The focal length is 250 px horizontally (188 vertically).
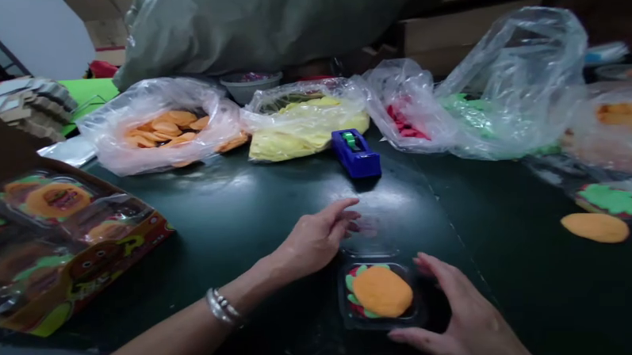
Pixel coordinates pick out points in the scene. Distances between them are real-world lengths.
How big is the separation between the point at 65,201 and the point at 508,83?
2.531 feet

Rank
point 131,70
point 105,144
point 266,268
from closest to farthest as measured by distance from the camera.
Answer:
1. point 266,268
2. point 105,144
3. point 131,70

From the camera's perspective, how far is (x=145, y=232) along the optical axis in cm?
36.7

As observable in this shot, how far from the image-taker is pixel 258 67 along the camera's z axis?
0.900 m

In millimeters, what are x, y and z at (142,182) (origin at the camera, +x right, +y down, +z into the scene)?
(-420, 16, 597)

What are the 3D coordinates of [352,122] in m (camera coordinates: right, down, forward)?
(0.091, -0.183, 0.622)

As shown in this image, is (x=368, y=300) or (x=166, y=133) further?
(x=166, y=133)

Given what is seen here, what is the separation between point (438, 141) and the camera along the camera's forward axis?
51.9 cm

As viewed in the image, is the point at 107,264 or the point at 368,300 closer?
the point at 368,300

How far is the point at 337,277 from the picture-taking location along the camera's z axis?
31.8 cm

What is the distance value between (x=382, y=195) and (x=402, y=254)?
15.8cm

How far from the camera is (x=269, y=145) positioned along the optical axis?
575 mm

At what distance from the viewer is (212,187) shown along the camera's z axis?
0.612 meters

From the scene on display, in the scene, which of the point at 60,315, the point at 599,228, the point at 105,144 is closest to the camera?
the point at 60,315

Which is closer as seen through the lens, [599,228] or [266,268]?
[266,268]

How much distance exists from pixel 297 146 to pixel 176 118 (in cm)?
45.6

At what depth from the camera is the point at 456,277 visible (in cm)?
27.2

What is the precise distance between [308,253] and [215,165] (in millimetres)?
447

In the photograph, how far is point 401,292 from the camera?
29.0 centimetres

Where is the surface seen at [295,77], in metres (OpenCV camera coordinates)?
(-0.095, -0.621, 1.128)

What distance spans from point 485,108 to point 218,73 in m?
0.872

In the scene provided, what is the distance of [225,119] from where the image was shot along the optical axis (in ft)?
2.017

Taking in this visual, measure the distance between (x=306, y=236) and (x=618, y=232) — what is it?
431 mm
